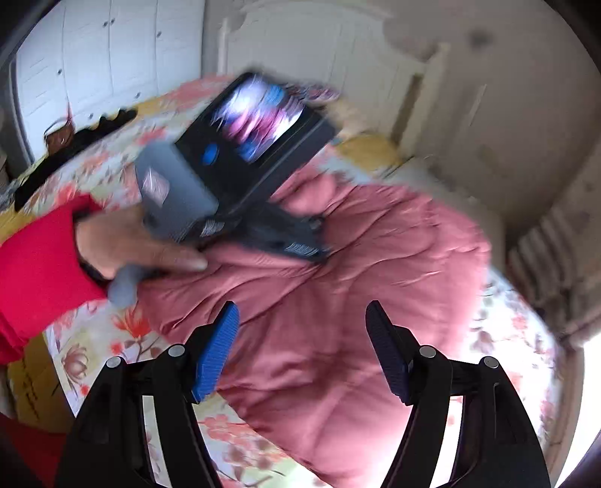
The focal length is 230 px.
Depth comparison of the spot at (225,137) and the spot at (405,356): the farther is the spot at (225,137).
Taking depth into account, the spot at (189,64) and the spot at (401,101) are 178 centimeters apart.
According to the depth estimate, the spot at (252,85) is 12 centimeters from the camera.
